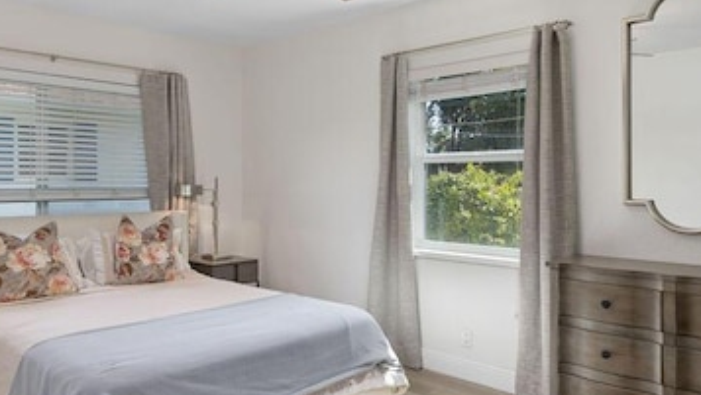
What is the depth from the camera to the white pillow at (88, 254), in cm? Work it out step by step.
Edge pixels: (89, 230), (97, 285)
True size across the line of sight: about 37.5 cm
Size in pixels = sqrt((97 - 89)^2 + (285 - 230)^2) = 56 px
Focal length: about 590 px
Depth = focal length * true size / size in pixels = 590 * 37.5 / 56 = 395.1 cm
